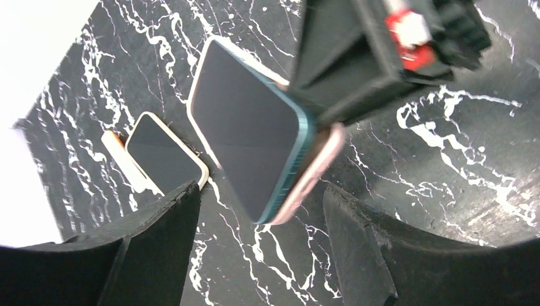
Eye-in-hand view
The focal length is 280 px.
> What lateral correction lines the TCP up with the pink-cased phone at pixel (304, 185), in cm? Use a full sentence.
The TCP must translate sideways to align with the pink-cased phone at pixel (304, 185), by 2.4 cm to the right.
